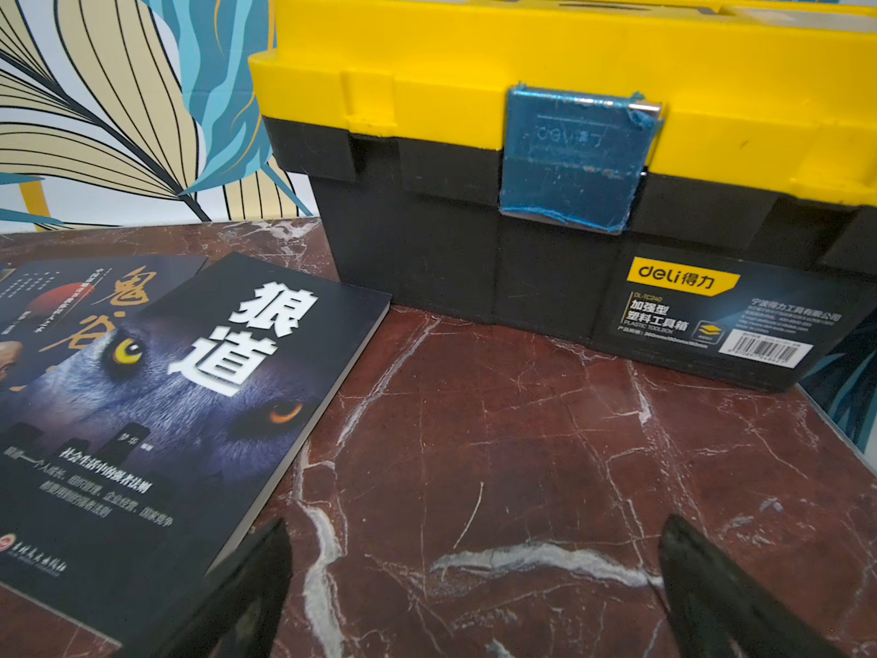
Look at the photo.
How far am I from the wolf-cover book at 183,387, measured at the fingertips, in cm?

20.9

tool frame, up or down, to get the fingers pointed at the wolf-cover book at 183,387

down

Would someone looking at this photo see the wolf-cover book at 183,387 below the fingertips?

no

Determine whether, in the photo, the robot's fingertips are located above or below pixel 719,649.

above

